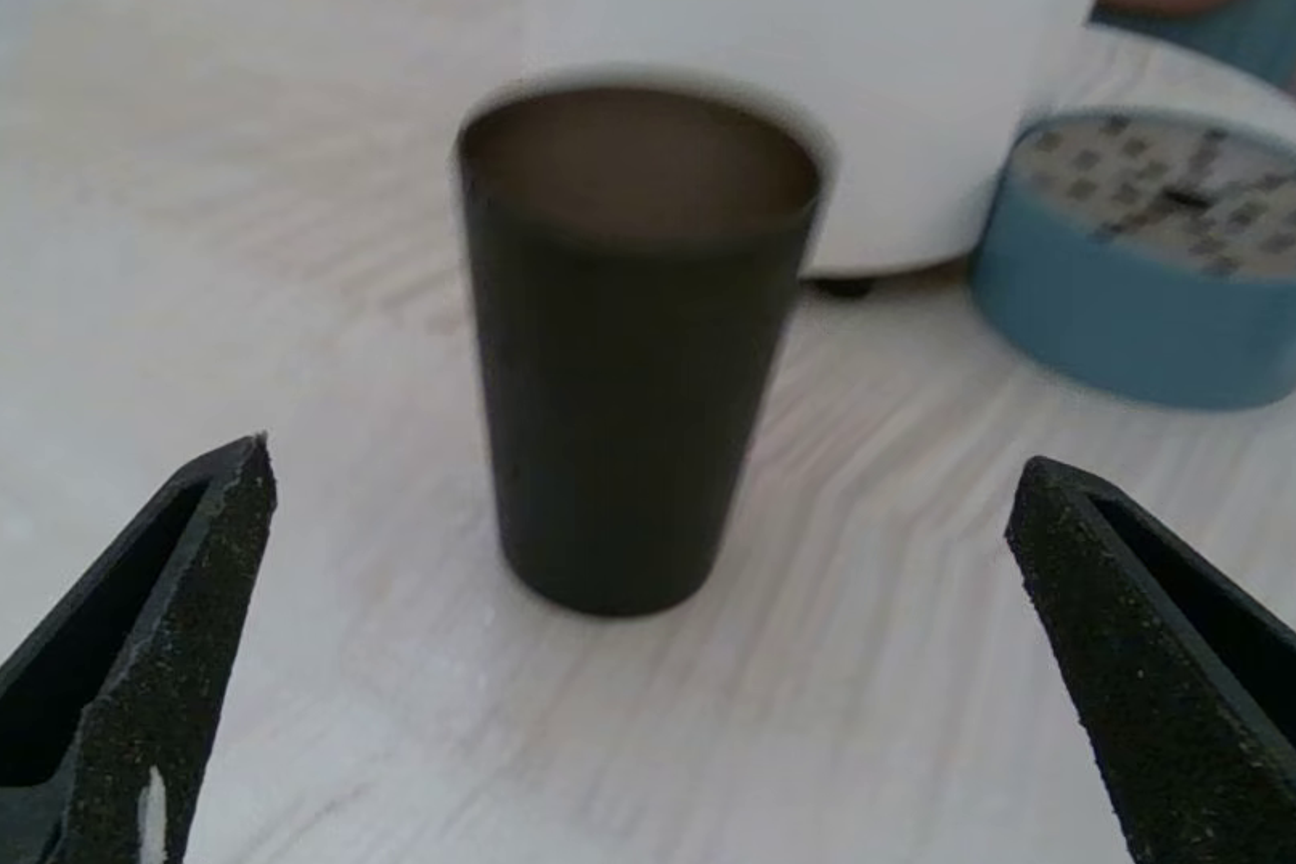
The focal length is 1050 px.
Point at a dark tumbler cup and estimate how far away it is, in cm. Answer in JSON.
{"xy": [643, 187], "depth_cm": 25.2}
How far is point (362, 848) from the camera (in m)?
0.25
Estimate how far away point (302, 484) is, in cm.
34.0
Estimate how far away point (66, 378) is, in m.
0.39
